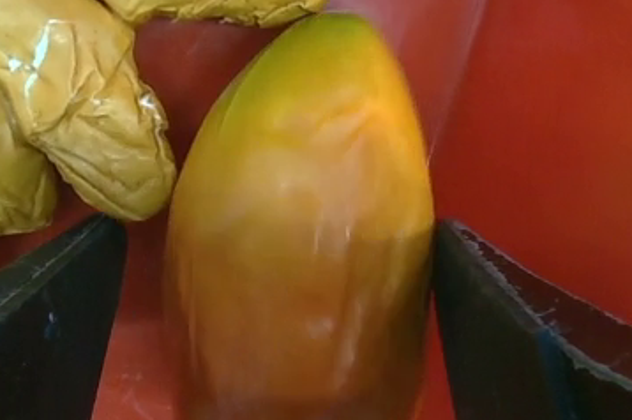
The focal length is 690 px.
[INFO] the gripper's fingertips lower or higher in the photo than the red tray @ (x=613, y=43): lower
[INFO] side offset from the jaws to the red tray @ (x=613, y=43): 2.5 inches to the right
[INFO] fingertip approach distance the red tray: 0.5 inches
